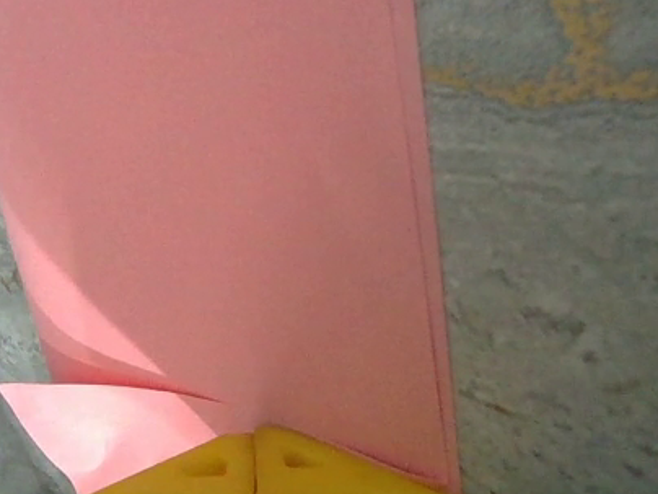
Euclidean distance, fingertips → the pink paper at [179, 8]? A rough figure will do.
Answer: 6cm
